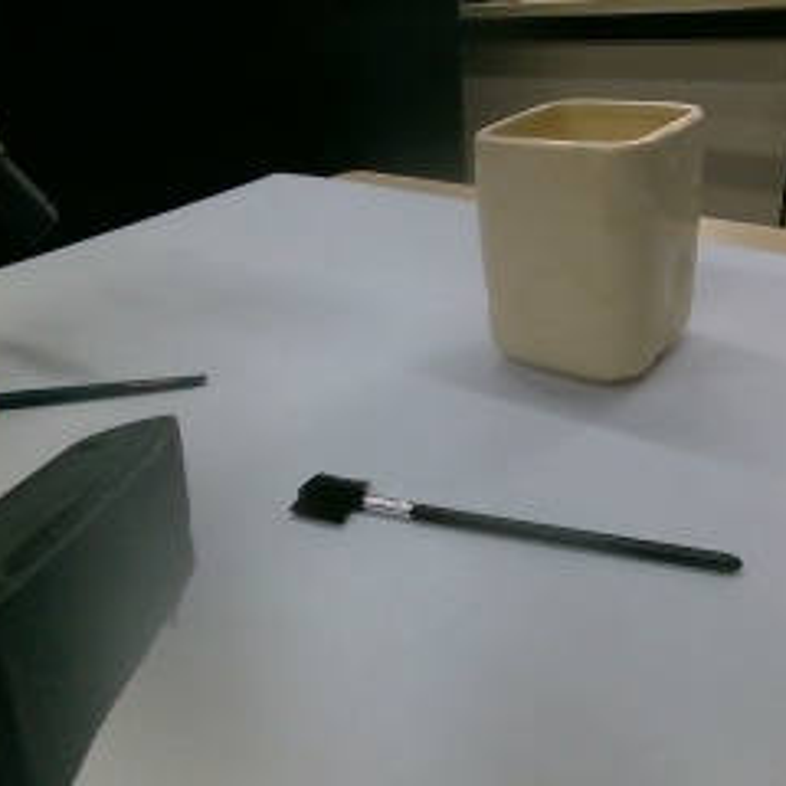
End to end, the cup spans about 13.7 centimeters.
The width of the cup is 9.5 centimeters.
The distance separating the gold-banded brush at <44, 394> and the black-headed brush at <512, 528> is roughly 26.1 centimeters.
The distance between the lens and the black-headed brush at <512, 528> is 25.1 centimeters.
